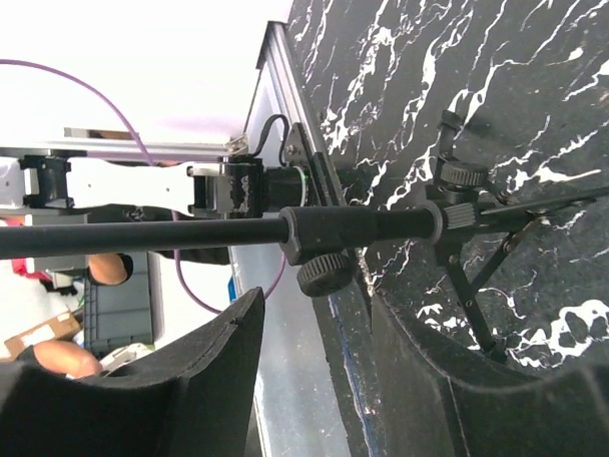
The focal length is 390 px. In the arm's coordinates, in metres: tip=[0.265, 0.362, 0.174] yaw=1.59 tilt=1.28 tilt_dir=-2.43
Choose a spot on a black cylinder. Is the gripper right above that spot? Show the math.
Black cylinder: at (45, 241)
Spot straight below the gripper: (575, 277)
Offset right in the picture: about -0.013 m
Offset up in the picture: about 0.022 m
Picture right, in the arm's axes = (cos(yaw), sin(yaw)) = (cos(1.59), sin(1.59)) = (-0.019, 1.000)
Picture up, in the arm's axes = (-sin(yaw), cos(yaw)) = (-1.000, -0.019)
Move = offset right * picture right + offset up * picture up = -0.013 * (-0.019, 1.000) + 0.022 * (-1.000, -0.019) = (-0.022, -0.013) m
Goal = tip + move = (0.265, 0.362) + (-0.022, -0.013) = (0.243, 0.349) m
Length of the move = sqrt((-0.022)^2 + (-0.013)^2) = 0.026 m
Lined up (within 0.02 m)? 0.026 >= 0.02, so no
